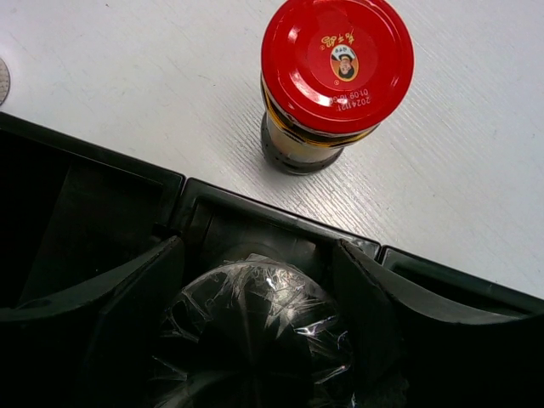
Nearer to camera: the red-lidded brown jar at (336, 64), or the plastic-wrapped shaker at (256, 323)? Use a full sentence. Measured from the camera, the closer of the red-lidded brown jar at (336, 64) and the plastic-wrapped shaker at (256, 323) is the plastic-wrapped shaker.
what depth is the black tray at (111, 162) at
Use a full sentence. Seen from the camera, the black tray at (111, 162) lies at a depth of 19.0 cm.
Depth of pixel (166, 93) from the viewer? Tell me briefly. The distance between the lens and pixel (166, 93) is 27.1 cm.
